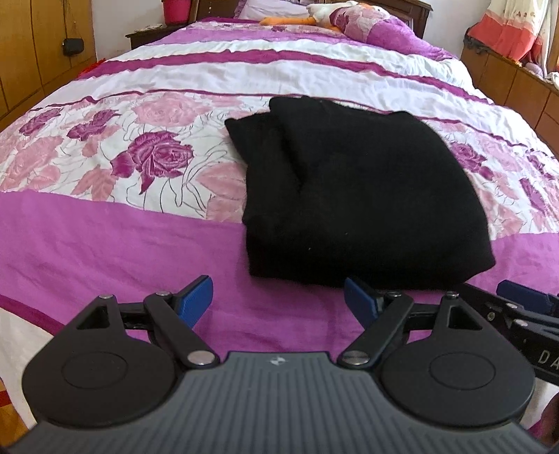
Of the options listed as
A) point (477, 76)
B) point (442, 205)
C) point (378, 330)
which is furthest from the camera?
point (477, 76)

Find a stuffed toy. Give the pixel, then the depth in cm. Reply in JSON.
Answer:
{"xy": [328, 15], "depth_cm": 114.9}

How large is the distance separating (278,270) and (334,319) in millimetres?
49

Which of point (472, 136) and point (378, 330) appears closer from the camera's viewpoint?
point (378, 330)

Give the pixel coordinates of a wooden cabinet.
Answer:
(506, 77)

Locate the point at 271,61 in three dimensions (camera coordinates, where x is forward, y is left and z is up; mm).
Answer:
(548, 15, 384)

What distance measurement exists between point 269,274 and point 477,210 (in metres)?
0.173

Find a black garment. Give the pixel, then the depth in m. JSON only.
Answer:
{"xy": [353, 195], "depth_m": 0.162}

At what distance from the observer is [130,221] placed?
19.6 cm

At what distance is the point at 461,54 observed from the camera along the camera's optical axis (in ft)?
5.422

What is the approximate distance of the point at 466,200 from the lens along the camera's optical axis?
17.2cm

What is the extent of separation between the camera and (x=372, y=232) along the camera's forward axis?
0.485ft

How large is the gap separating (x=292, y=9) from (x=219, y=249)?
1.953 metres

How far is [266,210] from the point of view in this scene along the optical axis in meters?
0.159

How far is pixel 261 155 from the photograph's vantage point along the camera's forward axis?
202 millimetres

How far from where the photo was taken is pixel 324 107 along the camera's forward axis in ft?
0.839

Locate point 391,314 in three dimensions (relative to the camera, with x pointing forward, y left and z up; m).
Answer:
(0.082, -0.040, -0.033)

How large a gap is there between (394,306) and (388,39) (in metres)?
1.220

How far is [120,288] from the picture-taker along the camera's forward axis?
15.8cm

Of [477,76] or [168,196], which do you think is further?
[477,76]
